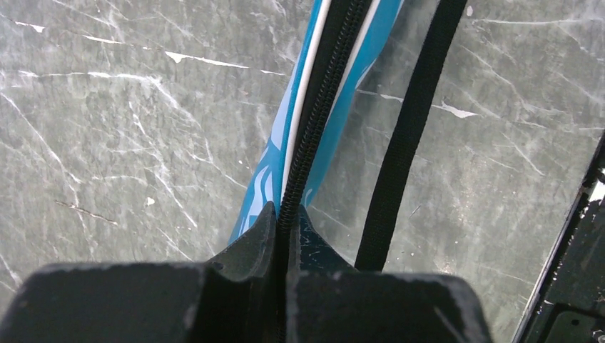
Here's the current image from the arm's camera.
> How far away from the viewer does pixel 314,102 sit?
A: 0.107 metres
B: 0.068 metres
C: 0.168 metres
A
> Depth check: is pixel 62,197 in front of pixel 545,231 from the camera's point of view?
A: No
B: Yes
A
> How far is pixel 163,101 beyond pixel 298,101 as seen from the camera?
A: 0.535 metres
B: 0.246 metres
B
